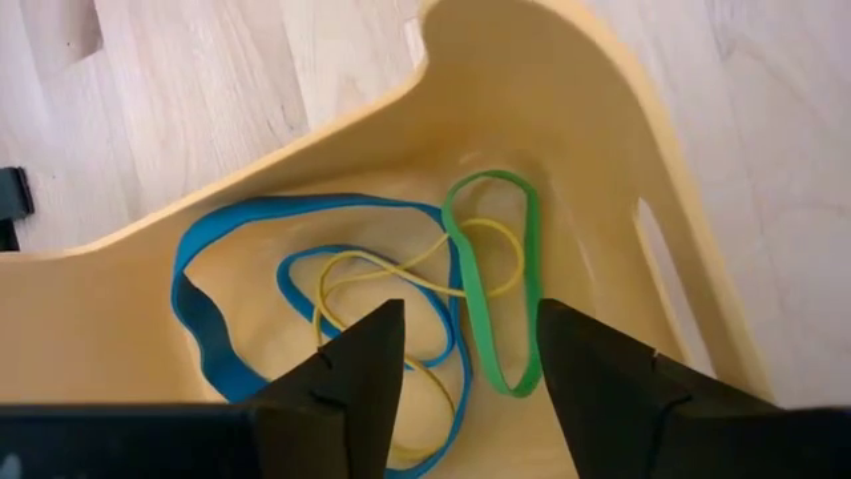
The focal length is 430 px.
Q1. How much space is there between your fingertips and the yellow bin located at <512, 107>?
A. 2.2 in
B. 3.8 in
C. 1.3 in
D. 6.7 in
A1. A

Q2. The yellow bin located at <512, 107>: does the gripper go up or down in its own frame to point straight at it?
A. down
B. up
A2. B

